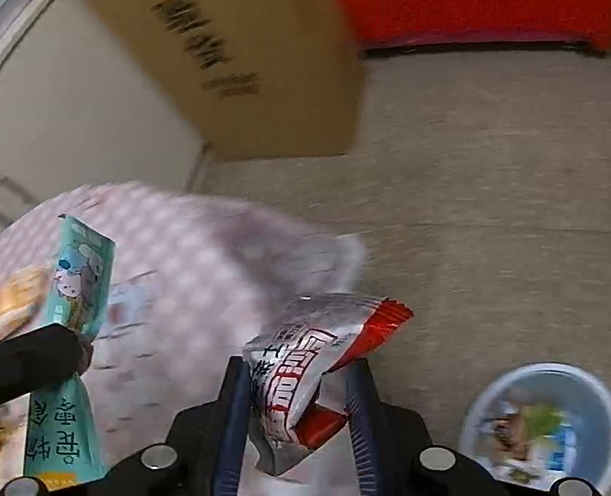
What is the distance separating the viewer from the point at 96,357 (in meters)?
0.346

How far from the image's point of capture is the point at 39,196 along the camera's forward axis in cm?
87.6

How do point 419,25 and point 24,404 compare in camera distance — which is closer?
point 24,404

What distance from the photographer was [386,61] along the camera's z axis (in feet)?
4.513

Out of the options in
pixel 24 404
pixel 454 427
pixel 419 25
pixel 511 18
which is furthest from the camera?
pixel 419 25

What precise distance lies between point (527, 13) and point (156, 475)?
1.336 metres

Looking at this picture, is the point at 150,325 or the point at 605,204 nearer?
the point at 150,325

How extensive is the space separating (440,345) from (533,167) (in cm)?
50.4

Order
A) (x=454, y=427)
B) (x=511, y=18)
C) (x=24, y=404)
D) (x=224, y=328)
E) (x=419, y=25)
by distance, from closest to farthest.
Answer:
(x=224, y=328), (x=24, y=404), (x=454, y=427), (x=511, y=18), (x=419, y=25)

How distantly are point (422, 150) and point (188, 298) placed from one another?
38.43 inches

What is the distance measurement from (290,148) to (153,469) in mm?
1265

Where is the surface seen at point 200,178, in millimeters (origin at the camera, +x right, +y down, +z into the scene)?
(-327, -219, 1406)

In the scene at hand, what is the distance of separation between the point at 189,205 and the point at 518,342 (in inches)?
30.25

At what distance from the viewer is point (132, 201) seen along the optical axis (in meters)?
0.413

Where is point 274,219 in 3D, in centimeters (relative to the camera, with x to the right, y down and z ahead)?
(-3.2, -3.0, 48.3)

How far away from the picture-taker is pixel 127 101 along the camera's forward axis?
109.0 cm

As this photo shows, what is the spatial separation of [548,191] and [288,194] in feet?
2.267

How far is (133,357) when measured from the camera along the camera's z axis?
33.2 centimetres

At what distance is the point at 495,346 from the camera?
0.892 metres

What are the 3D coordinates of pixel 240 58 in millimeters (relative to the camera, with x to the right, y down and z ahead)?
(-152, -446, 1012)

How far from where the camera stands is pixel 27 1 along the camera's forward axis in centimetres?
84.9

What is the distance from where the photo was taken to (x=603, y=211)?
91.6cm
